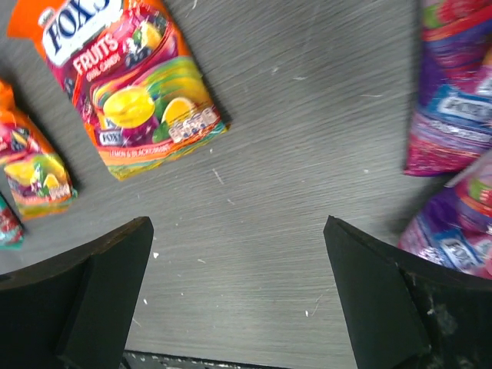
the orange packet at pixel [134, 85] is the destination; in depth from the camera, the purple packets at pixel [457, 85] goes farther
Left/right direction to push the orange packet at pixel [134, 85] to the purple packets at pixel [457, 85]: right.
